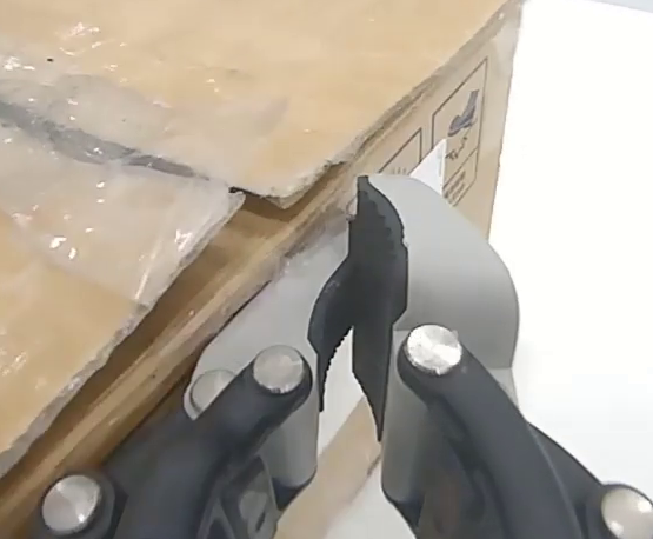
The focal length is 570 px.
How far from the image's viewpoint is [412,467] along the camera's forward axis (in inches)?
3.72

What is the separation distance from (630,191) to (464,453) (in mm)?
302

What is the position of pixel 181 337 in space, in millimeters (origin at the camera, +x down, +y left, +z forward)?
(12, 27, 105)

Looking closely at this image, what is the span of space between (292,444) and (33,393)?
4.2 cm

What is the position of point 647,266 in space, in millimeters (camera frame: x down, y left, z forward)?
(0, -171, 291)

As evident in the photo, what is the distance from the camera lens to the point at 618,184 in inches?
12.95

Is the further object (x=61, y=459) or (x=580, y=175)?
(x=580, y=175)

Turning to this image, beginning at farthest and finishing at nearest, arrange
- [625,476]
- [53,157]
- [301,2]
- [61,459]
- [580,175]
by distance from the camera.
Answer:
[580,175], [625,476], [301,2], [53,157], [61,459]

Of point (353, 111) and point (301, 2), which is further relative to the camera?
point (301, 2)

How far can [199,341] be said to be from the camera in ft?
0.35

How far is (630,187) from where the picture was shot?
32.7 cm

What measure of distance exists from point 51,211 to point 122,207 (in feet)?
0.05

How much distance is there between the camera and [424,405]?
3.35 inches

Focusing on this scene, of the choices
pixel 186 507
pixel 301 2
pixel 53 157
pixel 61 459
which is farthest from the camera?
pixel 301 2

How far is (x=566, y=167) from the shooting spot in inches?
13.45

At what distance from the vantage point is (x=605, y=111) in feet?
1.22

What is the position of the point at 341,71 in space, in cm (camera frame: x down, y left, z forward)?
(-5.2, -0.3, 14.6)

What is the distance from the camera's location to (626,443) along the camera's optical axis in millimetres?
238

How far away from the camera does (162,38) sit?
0.16 m

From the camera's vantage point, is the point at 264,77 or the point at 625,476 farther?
the point at 625,476

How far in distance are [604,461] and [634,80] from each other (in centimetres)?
28.9

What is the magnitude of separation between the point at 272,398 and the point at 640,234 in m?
0.29
